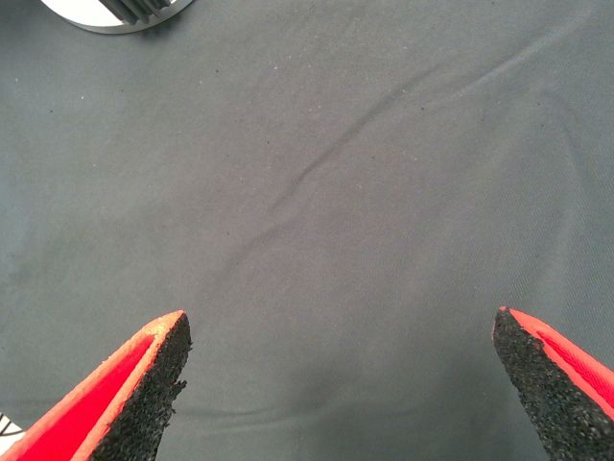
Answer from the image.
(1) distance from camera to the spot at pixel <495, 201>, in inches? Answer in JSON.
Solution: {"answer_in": 7.3}
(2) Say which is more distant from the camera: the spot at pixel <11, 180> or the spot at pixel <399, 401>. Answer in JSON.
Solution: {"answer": "spot at pixel <11, 180>"}
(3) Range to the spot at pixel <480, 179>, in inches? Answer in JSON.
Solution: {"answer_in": 7.3}
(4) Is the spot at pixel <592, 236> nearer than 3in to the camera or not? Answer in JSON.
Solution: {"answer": false}
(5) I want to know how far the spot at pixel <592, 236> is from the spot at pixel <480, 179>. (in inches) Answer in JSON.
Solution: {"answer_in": 2.4}
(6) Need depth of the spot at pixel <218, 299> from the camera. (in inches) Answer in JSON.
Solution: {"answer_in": 7.9}
